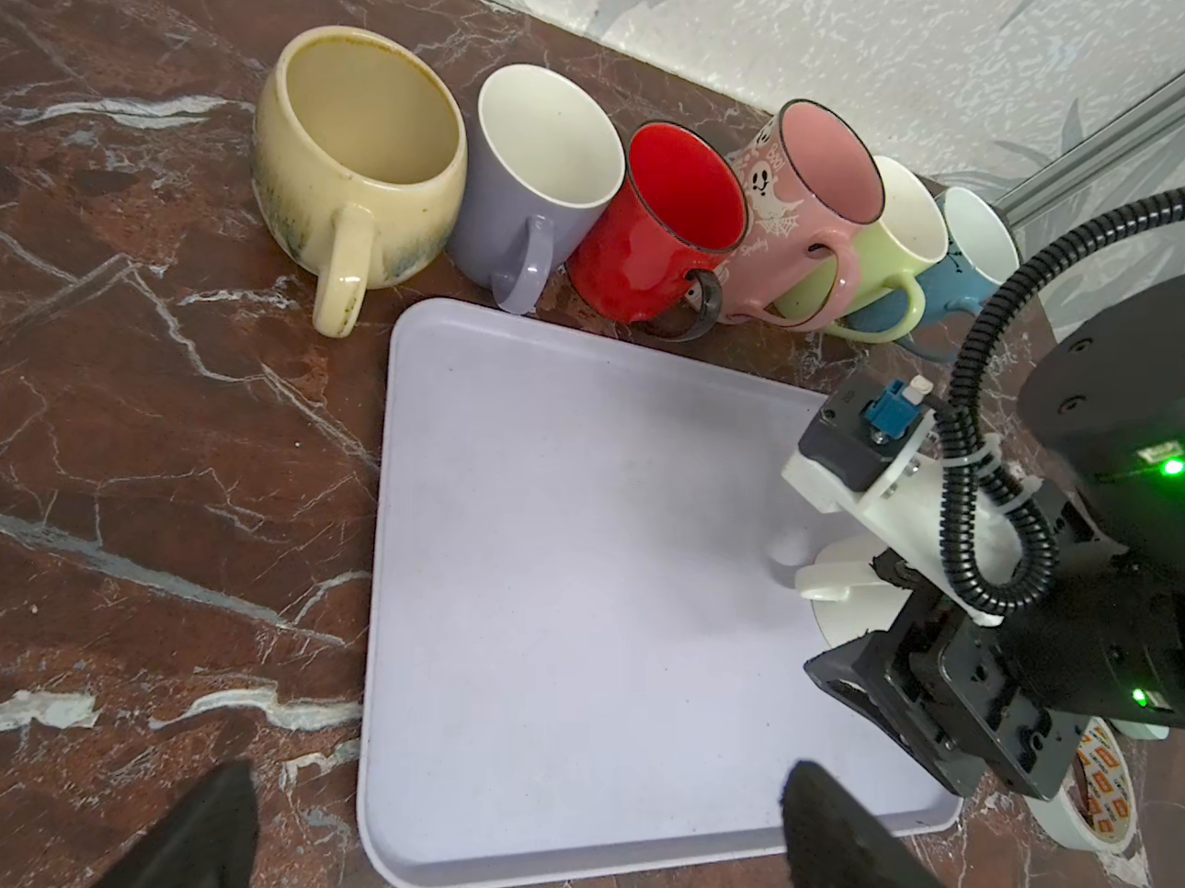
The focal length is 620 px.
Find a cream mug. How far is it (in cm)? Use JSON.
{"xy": [361, 148], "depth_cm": 33.6}
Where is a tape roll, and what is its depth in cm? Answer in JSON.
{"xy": [1097, 826], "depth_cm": 43.3}
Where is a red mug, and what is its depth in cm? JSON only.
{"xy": [643, 244], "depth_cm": 35.6}
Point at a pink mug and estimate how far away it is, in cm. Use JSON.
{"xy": [784, 171], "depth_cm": 36.1}
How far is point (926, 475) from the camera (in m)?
0.232
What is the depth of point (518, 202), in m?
0.315
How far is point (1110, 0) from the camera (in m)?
0.572
